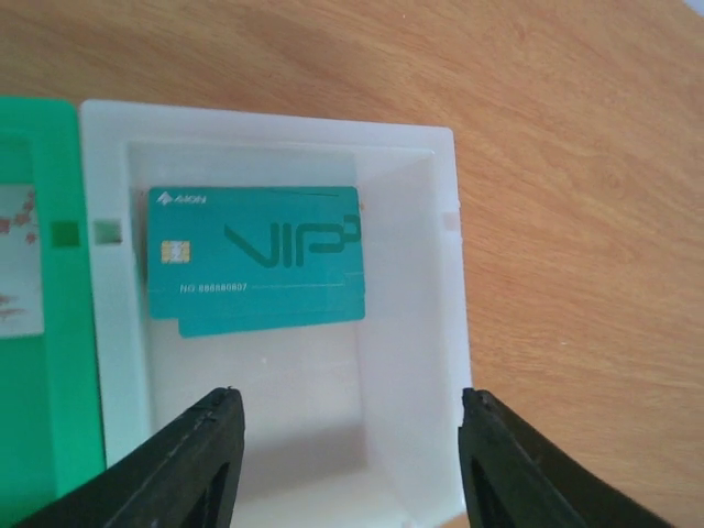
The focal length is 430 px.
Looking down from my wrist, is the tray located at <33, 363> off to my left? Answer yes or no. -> yes
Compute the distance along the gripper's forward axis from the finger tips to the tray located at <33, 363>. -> 0.060m
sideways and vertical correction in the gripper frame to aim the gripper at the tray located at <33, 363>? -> left by 0.125m / down by 0.037m
